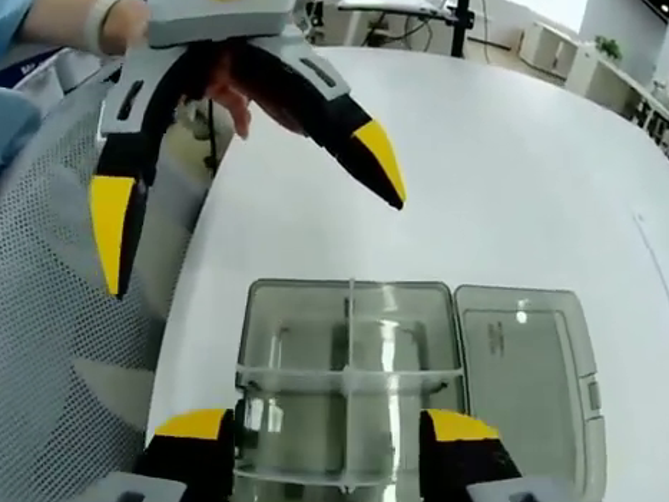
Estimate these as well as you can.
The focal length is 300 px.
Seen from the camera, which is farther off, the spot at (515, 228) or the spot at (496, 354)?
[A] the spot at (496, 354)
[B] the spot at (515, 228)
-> [B]
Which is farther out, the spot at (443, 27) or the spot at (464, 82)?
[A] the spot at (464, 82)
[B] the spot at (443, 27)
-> [B]
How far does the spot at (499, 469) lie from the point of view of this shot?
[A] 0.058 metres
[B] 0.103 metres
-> [A]
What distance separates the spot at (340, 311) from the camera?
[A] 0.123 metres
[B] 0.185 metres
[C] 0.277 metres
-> [B]
